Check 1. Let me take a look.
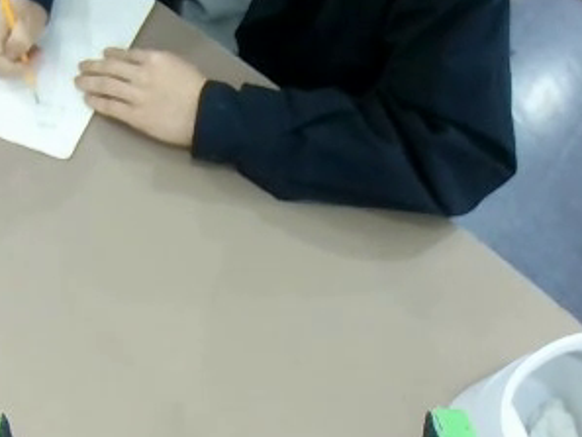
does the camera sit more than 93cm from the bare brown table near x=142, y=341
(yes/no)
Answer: no
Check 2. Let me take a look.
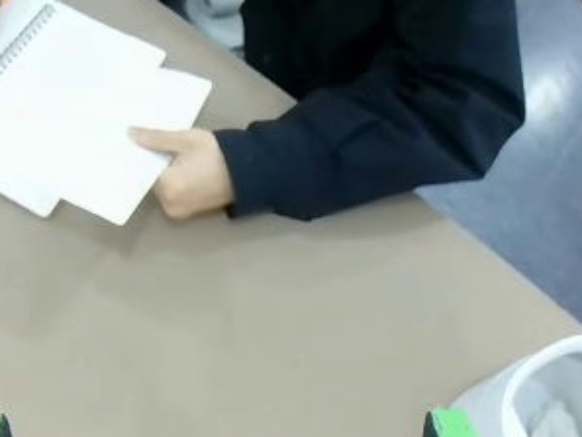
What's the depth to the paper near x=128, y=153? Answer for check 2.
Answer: About 65.2cm.
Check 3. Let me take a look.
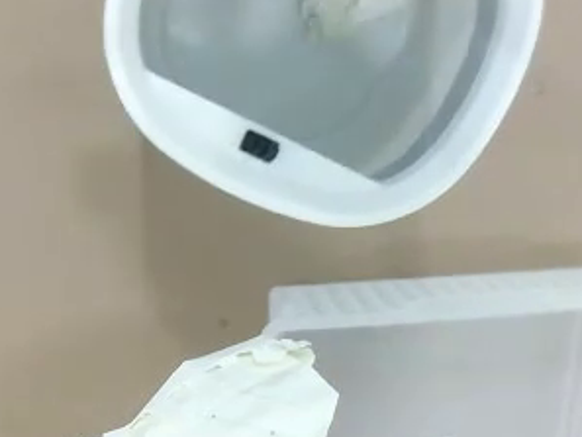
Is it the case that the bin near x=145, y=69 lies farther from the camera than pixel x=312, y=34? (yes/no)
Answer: no
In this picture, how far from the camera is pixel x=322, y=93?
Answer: 34.7cm.
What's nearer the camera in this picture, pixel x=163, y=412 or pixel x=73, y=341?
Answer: I'd say pixel x=163, y=412.
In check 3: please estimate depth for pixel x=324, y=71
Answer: Estimated at 34.5cm.
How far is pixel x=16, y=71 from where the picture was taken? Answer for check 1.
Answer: I'd estimate 62.6cm.
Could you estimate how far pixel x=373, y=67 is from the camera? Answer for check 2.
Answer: Around 67.4cm.
